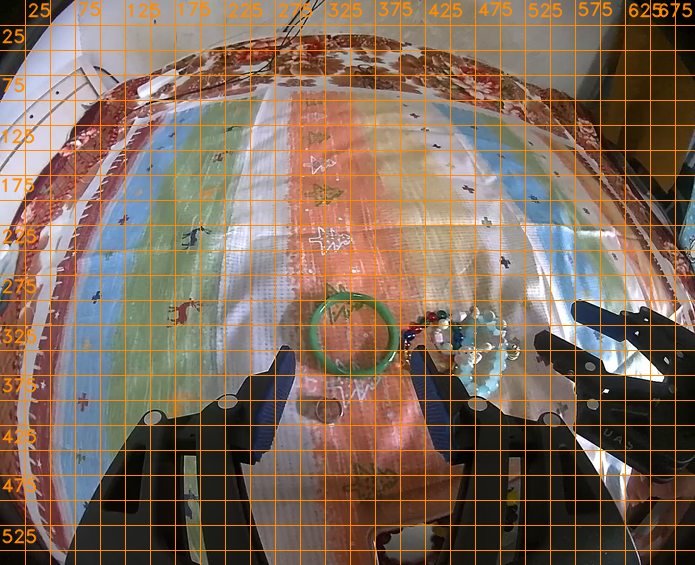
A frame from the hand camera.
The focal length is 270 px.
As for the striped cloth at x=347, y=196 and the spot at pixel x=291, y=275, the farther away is the striped cloth at x=347, y=196.
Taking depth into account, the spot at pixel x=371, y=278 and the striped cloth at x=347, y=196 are 111 millimeters apart.
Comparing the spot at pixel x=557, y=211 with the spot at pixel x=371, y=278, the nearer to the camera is the spot at pixel x=371, y=278.
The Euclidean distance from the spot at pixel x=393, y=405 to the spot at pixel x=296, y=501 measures 104 millimeters.
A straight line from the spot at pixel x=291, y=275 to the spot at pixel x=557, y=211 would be 421 millimeters long.
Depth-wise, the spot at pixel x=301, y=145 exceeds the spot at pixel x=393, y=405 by 153 millimeters.
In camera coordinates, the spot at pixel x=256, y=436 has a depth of 62 millimeters.
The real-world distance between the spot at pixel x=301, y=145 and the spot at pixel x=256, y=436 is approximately 373 millimeters.
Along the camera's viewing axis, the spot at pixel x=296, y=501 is 140 millimeters out.
